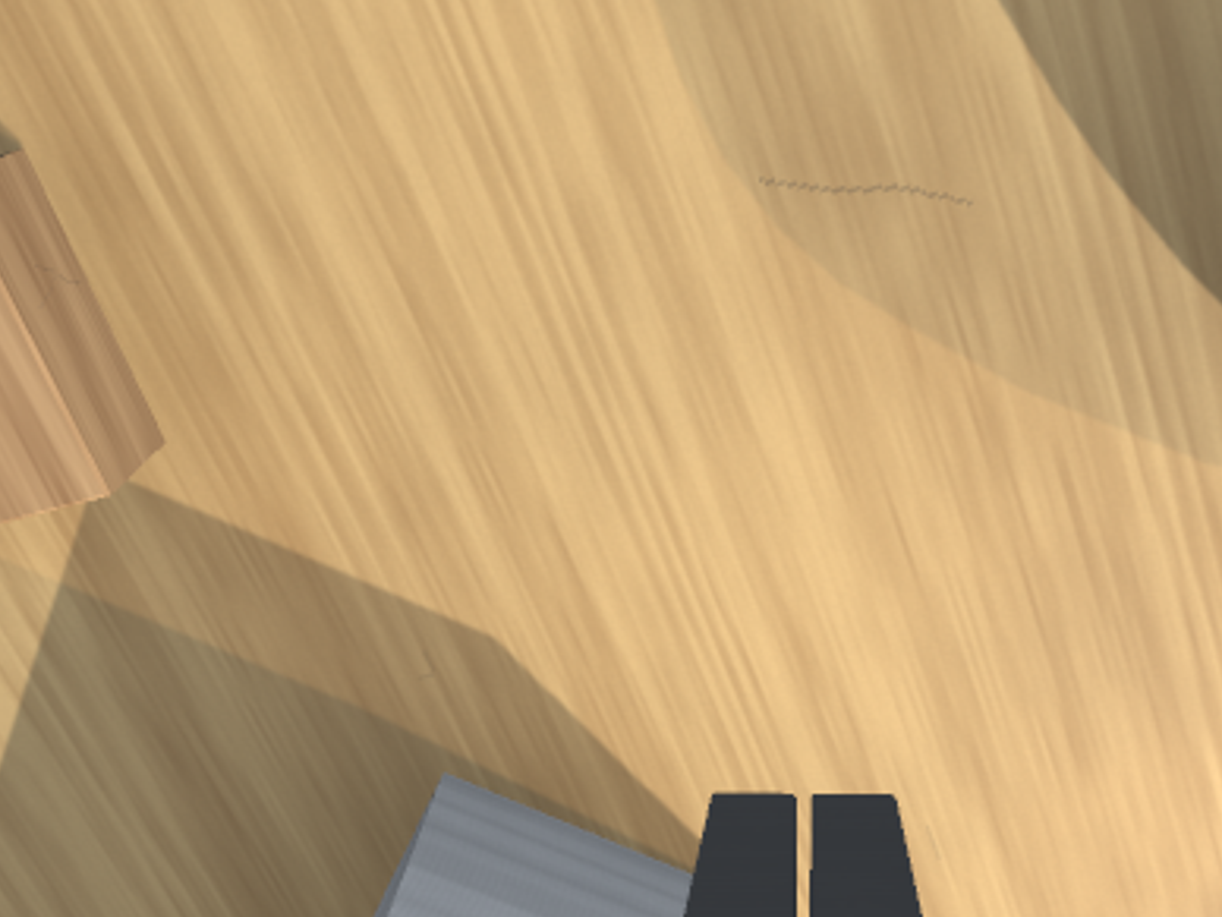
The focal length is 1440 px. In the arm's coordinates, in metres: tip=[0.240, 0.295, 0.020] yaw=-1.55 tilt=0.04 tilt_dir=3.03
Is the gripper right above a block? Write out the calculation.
Block: at (29, 360)
Going straight down, the gripper lands at: (808, 375)
Offset right in the image ≈ -0.094 m
Offset up in the image ≈ 0.008 m
Image right, in the arm's axes = (cos(yaw), sin(yaw)) = (cos(-1.55), sin(-1.55)) = (0.021, -1.000)
Image up, in the arm's axes = (-sin(yaw), cos(yaw)) = (1.000, 0.021)
Move = offset right × image right + offset up × image up = -0.094 × (0.021, -1.000) + 0.008 × (1.000, 0.021) = (0.006, 0.094) m
Goal = tip + move = (0.240, 0.295) + (0.006, 0.094) = (0.246, 0.389) m
Length of the move = √(0.006² + 0.094²) = 0.094 m
Lined up (within 0.02 m)? 0.094 ≥ 0.02, so no
